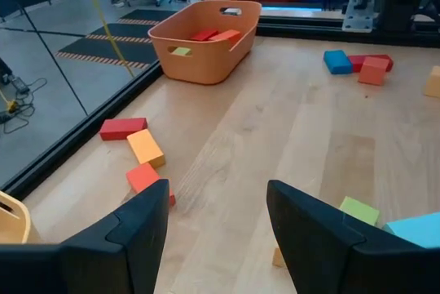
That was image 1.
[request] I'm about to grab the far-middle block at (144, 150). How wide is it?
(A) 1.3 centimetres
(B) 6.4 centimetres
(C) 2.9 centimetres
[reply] C
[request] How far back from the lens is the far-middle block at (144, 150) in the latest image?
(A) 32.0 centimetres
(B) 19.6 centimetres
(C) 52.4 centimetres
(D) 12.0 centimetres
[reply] A
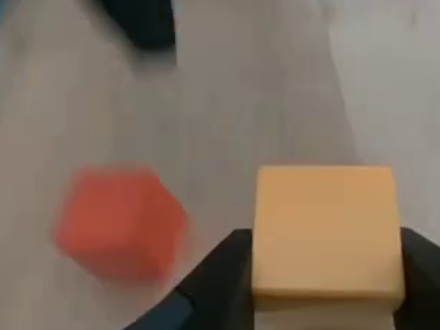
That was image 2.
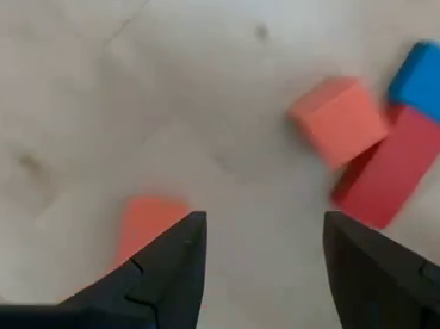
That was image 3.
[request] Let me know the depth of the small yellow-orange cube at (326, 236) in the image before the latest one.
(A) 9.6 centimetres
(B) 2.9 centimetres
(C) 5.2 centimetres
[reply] A
